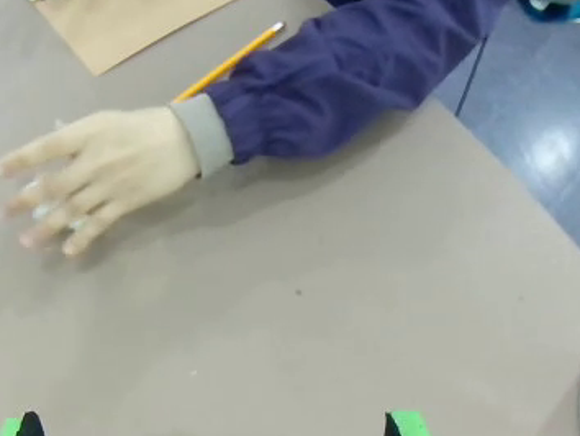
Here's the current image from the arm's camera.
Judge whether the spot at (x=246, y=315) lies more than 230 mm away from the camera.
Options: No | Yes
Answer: Yes
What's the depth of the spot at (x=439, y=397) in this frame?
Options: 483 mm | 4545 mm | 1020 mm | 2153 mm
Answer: 483 mm
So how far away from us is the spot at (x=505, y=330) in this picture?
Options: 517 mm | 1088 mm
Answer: 517 mm
